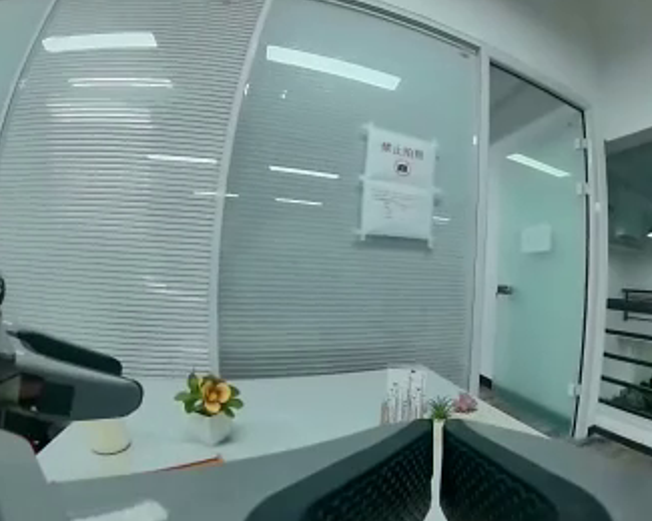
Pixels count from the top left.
How far from the camera would you say the point at (554, 289) is?
[a] 32 centimetres
[b] 70 centimetres
[c] 155 centimetres
c
At what distance from the camera does the point at (231, 55) appear?
[a] 114 centimetres
[b] 231 centimetres
a
Report the depth value at the point at (528, 313).
[a] 34 centimetres
[b] 103 centimetres
[c] 59 centimetres
[d] 178 centimetres
d
Quick one: depth of the point at (368, 169)?
[a] 72 centimetres
[b] 118 centimetres
b
What's the z-distance of the point at (598, 207) from the camera?
[a] 81 centimetres
[b] 132 centimetres
[c] 50 centimetres
[d] 214 centimetres
b
Need depth of the point at (289, 297) from the camera.
[a] 58 centimetres
[b] 115 centimetres
b
I'd like the distance from the camera to the point at (185, 287).
[a] 226 centimetres
[b] 110 centimetres
b
Tell me the distance between the point at (289, 297) and the point at (231, 55).
[a] 97 centimetres
[b] 292 centimetres
[c] 56 centimetres
[d] 168 centimetres
a
